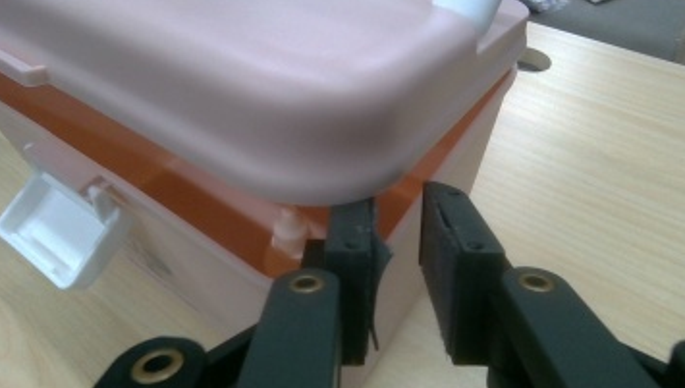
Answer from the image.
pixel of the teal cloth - not in frame
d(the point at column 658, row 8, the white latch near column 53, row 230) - 2.444 meters
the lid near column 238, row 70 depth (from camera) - 0.081 meters
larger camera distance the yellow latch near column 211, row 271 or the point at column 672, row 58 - no yellow latch visible
